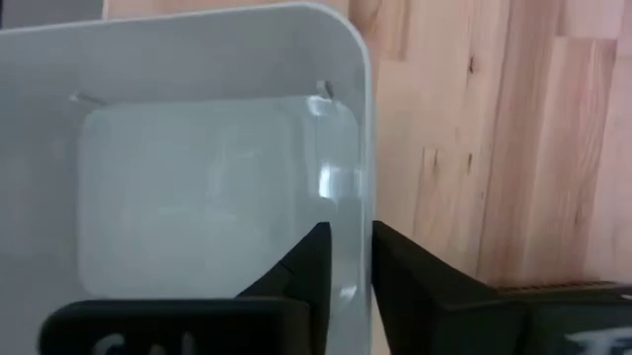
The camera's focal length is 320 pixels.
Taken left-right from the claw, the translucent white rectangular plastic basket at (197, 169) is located 0.096 meters to the left.
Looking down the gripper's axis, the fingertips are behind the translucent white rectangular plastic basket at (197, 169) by 0.119 meters.
